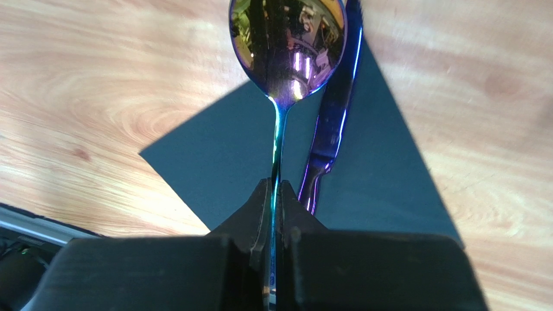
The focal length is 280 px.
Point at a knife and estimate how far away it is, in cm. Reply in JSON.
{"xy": [337, 95], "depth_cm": 17.7}
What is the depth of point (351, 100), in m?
0.179
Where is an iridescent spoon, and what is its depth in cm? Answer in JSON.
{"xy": [287, 31], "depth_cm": 10.2}
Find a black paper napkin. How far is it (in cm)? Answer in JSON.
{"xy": [210, 158], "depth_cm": 22.9}
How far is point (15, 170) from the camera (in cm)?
29.5
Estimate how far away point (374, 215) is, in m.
0.223
